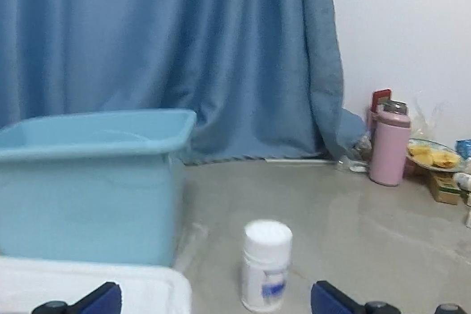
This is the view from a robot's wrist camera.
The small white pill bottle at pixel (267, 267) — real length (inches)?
3.9 inches
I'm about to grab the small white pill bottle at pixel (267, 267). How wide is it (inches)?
1.9 inches
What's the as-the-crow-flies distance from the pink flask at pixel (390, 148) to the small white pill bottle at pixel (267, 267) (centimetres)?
51.5 centimetres
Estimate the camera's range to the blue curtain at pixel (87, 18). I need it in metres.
0.689 metres
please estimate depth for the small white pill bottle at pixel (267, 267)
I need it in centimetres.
31.9 centimetres
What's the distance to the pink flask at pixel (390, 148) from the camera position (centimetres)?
66.2 centimetres
